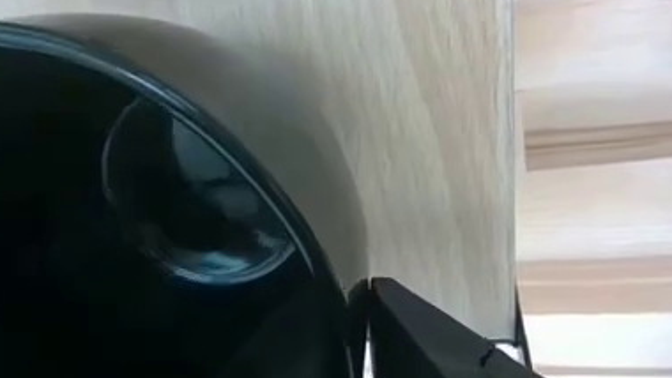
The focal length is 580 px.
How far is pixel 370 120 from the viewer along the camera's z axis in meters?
0.159

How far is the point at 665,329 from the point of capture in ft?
1.064

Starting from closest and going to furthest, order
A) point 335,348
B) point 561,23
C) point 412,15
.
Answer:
point 335,348 < point 412,15 < point 561,23

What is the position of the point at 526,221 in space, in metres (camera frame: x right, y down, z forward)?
(0.101, 0.018, 0.317)

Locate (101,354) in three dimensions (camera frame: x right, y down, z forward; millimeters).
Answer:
(-65, 46, 152)

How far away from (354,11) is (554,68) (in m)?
0.170

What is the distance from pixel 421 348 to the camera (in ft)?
0.250

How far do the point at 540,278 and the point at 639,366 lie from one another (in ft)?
0.256

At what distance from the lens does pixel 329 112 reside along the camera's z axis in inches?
6.31

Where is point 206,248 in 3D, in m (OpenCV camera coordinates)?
(-0.039, 0.018, 0.169)

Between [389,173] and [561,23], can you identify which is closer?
[389,173]

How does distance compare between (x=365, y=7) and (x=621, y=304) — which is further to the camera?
(x=621, y=304)

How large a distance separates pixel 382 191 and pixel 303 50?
1.79 inches

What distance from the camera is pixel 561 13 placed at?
276 mm

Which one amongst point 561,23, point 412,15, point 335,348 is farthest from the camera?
point 561,23

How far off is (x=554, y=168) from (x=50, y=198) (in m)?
0.243

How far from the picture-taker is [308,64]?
157 mm

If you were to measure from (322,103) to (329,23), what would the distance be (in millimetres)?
21

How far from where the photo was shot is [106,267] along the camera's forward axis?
0.163m

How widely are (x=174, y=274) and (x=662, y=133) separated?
0.242 m

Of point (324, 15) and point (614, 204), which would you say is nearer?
point (324, 15)

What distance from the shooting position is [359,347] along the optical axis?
97 mm

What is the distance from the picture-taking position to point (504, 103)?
15.2 centimetres
